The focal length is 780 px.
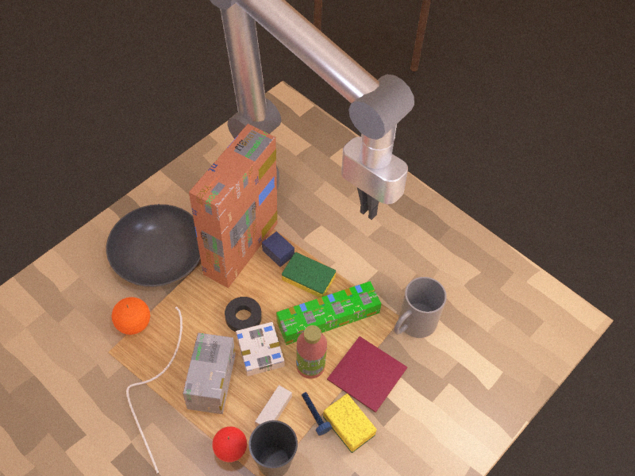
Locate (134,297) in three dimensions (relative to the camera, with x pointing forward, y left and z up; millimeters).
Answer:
(1481, 347, -114)

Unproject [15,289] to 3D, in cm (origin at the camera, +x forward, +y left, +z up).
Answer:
(154.8, 59.9, -10.1)

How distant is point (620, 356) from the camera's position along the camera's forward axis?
234.0 centimetres

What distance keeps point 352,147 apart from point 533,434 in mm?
1220

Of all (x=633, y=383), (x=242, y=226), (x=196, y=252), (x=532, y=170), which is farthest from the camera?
(x=532, y=170)

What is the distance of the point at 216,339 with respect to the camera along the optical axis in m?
1.416

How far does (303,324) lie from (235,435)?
251mm

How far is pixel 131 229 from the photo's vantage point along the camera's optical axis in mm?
1607

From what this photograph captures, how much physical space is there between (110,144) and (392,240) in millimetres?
1431

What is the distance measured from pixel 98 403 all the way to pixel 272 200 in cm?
50.6

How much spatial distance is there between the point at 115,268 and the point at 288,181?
0.422 meters

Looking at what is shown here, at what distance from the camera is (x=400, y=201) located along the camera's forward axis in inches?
66.76

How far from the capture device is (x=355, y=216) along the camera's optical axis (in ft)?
5.480

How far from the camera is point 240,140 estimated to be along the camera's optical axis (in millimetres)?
1408

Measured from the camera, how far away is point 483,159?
274.0cm

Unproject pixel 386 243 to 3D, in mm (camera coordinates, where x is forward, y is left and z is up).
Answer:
(1636, -145, -11)

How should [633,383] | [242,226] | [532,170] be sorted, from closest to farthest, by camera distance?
[242,226], [633,383], [532,170]

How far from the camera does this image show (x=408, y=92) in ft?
4.085

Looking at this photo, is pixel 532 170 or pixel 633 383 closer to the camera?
pixel 633 383

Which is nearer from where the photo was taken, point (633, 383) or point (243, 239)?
point (243, 239)

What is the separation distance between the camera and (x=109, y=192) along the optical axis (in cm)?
260.9

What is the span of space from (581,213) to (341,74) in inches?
64.34

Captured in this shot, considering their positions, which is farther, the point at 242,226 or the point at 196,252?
the point at 196,252
